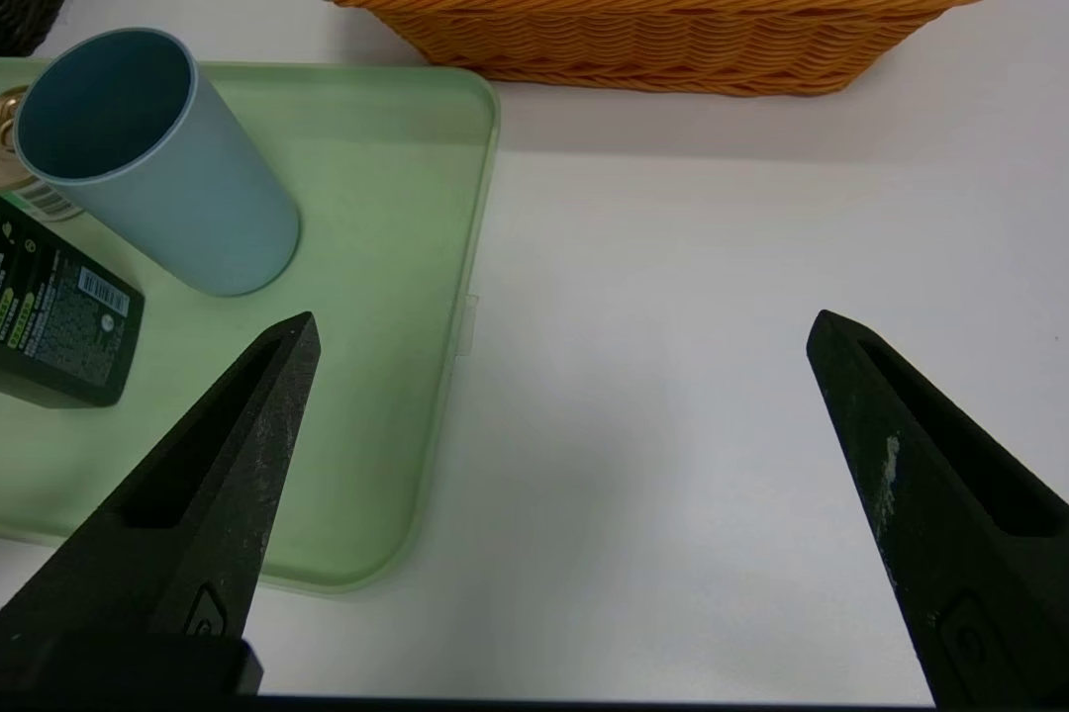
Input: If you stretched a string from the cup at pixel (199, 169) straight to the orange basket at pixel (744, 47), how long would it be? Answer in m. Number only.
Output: 0.238
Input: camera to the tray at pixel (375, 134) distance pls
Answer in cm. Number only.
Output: 34.6
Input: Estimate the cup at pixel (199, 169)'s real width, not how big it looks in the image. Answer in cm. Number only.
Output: 6.6
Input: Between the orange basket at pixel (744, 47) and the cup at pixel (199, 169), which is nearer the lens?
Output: cup
